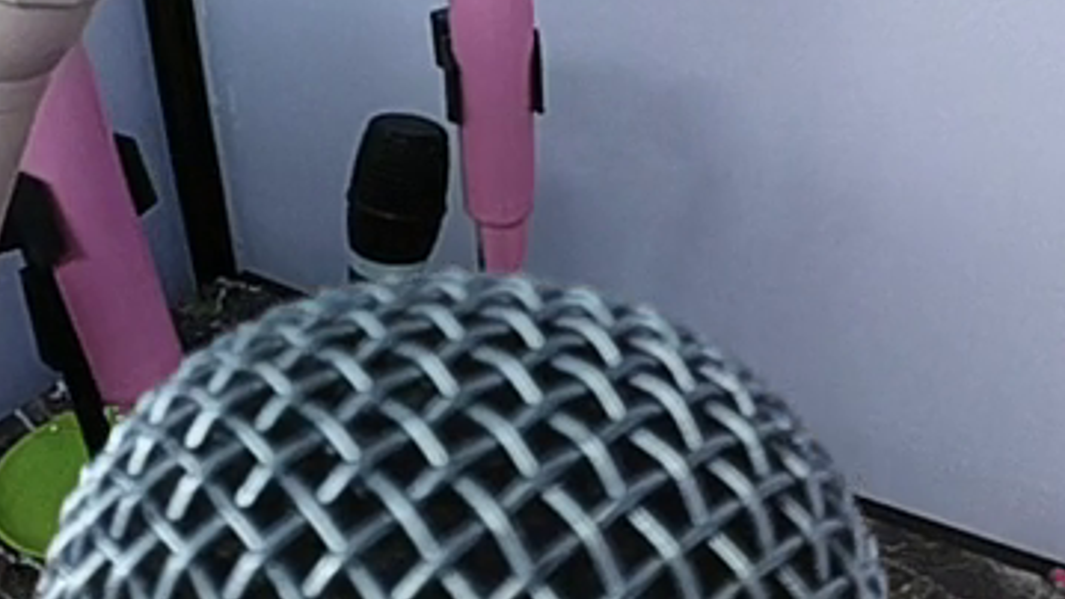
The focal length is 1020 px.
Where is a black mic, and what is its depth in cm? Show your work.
Position in the image: (399, 185)
Opposite edges: (348, 197), (446, 197)
Size in the image = 446 - 348 = 98 px
Real size ~ 4.3 cm
Depth = focal length * real size / size in the image = 1020 * 4.3 / 98 = 44.8 cm
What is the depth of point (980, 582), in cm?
52.7
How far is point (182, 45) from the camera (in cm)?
80.6
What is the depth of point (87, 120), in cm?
29.6
